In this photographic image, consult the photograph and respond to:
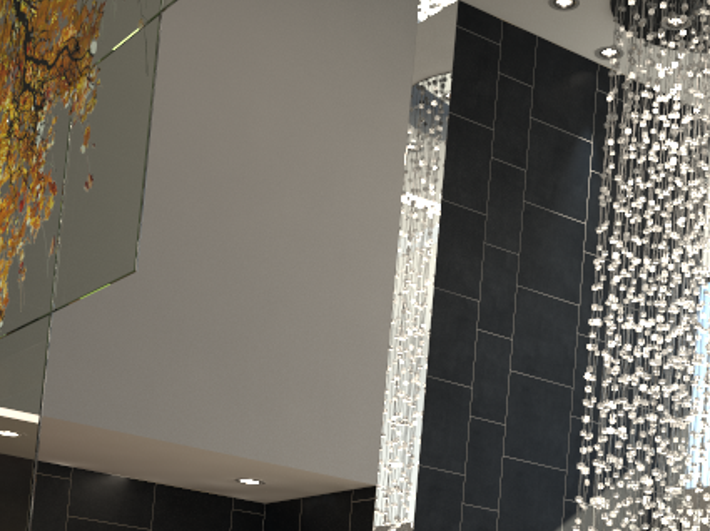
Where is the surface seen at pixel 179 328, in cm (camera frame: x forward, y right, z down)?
(808, -96, 34)

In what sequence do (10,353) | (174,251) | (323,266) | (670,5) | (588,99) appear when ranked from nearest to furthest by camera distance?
1. (10,353)
2. (174,251)
3. (323,266)
4. (670,5)
5. (588,99)

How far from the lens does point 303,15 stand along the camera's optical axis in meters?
9.03

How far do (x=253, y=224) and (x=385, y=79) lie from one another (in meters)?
1.38

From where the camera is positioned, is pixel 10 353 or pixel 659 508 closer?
pixel 10 353

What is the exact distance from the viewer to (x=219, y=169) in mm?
8467

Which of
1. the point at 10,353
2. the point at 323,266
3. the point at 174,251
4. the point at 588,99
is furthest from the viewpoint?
the point at 588,99

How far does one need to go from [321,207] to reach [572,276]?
1.99m

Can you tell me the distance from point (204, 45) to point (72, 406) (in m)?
2.23

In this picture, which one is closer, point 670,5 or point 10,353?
point 10,353

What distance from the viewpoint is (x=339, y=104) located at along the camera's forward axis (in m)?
9.05

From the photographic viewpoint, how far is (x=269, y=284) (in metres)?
8.49

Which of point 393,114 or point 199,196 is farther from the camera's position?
point 393,114

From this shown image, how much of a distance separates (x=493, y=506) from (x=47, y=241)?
594 centimetres

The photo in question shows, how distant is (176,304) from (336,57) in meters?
1.93

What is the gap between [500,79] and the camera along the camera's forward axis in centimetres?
984

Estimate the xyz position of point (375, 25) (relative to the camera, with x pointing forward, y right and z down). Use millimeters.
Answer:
(9327, 117, -1383)

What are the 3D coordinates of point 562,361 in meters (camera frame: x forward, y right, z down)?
(9.68, 1.37, 0.63)

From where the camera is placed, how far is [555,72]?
10.1m

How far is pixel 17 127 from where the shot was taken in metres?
3.96

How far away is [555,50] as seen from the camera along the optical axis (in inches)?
401

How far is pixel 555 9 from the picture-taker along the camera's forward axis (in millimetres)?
9769

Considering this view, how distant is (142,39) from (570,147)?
700 centimetres
